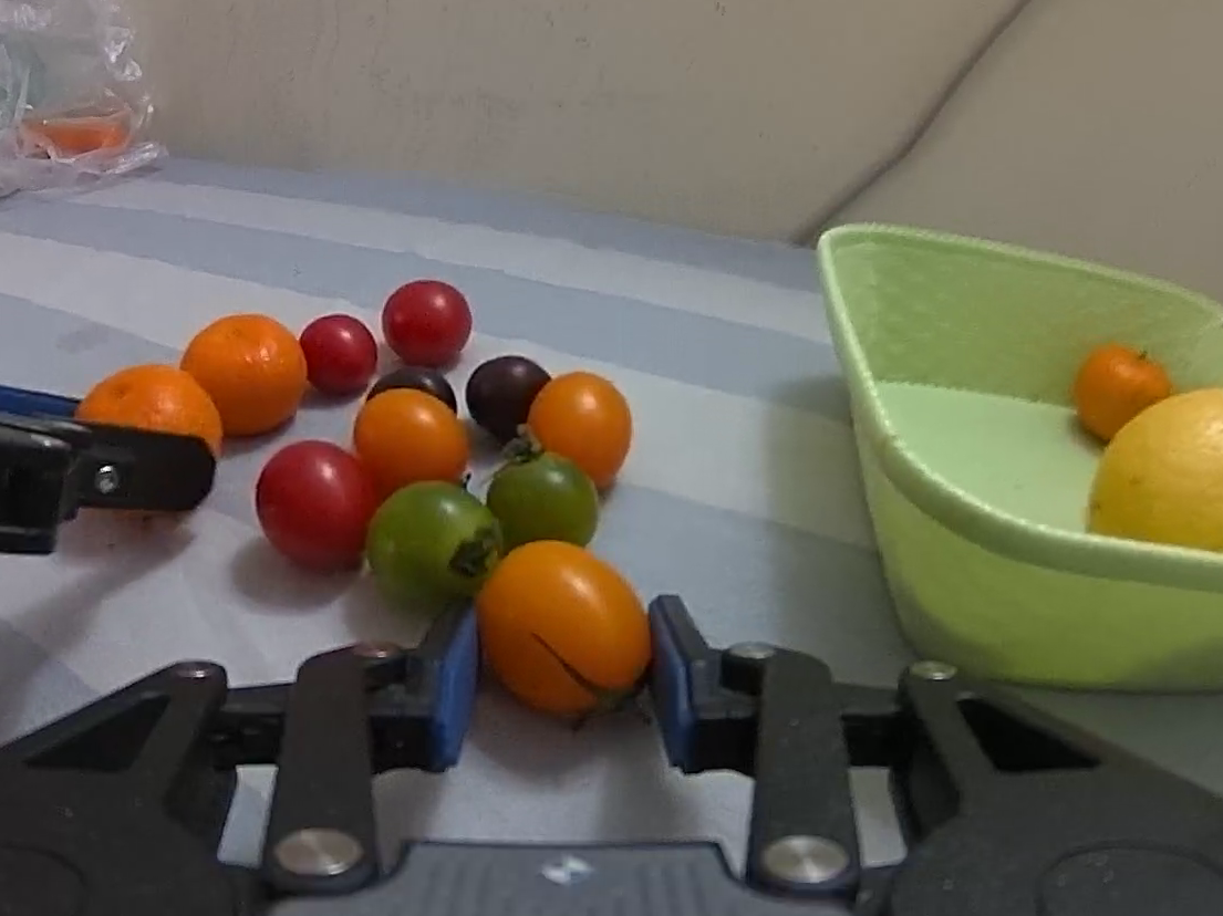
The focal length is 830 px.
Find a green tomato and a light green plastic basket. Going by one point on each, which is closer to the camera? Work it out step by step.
Green tomato: pixel (435, 537), depth ≈ 16.6 cm
Light green plastic basket: pixel (964, 342), depth ≈ 26.7 cm
Comparison: 16.6 < 26.7
Closer: green tomato
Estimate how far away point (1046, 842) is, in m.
0.05
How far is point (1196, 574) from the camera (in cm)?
11.4
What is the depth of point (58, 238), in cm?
38.6
